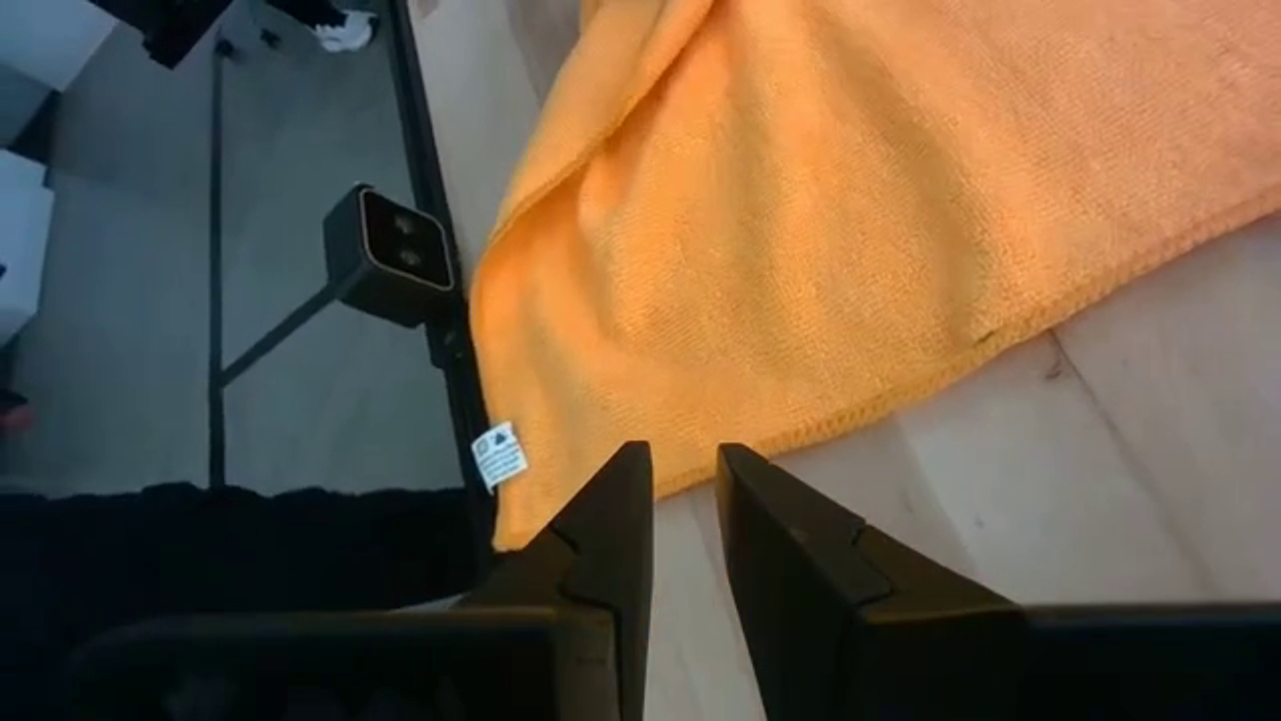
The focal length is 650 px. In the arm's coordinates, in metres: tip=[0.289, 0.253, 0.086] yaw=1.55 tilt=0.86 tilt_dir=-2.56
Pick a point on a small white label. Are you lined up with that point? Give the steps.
Small white label: at (497, 455)
Going straight down, the gripper lands at: (858, 513)
Offset right in the picture ≈ -0.134 m
Offset up in the picture ≈ 0.027 m
Picture right, in the arm's axes = (cos(yaw), sin(yaw)) = (cos(1.55), sin(1.55)) = (0.021, 1.000)
Picture up, in the arm's axes = (-sin(yaw), cos(yaw)) = (-1.000, 0.021)
Move = offset right * picture right + offset up * picture up = -0.134 * (0.021, 1.000) + 0.027 * (-1.000, 0.021) = (-0.030, -0.133) m
Target = tip + move = (0.289, 0.253) + (-0.030, -0.133) = (0.259, 0.120) m
Distance to move = sqrt((-0.030)^2 + (-0.133)^2) = 0.136 m
Lined up (within 0.02 m)? 0.136 >= 0.02, so no
